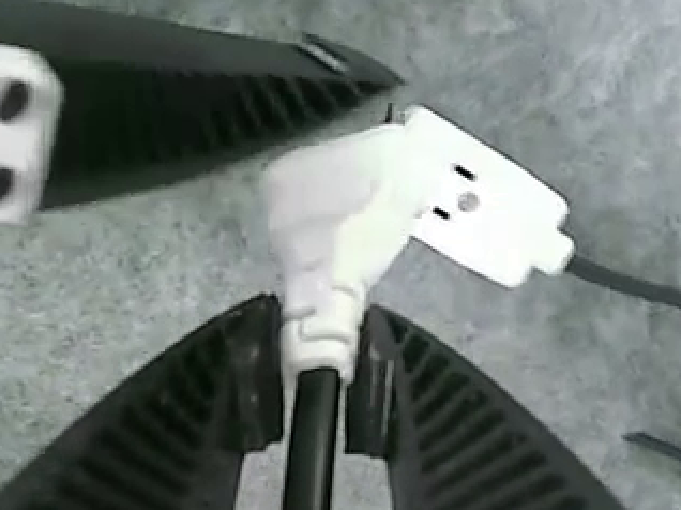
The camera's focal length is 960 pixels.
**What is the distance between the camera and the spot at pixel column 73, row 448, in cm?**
9.7 cm

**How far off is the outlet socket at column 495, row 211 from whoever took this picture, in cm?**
25.0 cm

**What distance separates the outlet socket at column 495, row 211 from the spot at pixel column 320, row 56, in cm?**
11.6 cm

